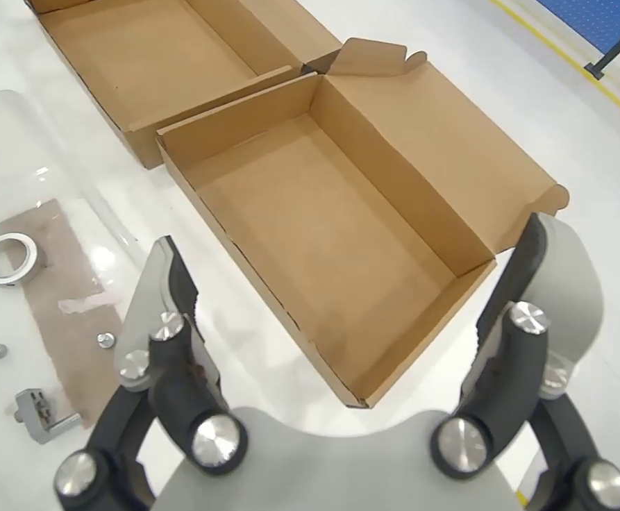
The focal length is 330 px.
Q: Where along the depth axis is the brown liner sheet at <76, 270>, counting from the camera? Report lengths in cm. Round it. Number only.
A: 33
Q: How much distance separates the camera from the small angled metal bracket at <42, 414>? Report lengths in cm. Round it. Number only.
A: 27
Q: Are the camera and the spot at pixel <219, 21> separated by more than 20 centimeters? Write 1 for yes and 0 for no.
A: 1
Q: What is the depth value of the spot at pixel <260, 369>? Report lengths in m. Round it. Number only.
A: 0.33
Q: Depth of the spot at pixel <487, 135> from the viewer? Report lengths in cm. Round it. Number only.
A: 49
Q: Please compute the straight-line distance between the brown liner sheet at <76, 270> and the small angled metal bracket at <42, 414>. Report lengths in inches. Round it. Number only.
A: 5
